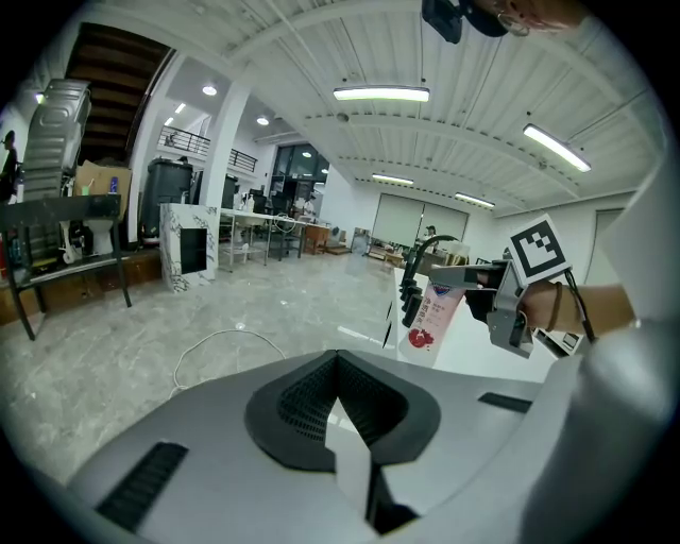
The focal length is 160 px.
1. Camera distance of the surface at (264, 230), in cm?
310.5
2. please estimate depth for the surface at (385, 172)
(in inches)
163.7
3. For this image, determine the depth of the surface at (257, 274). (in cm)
200.9
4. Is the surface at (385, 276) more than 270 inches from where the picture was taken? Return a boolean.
false
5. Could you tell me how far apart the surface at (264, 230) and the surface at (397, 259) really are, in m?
3.362
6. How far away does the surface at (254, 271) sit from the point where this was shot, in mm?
2070
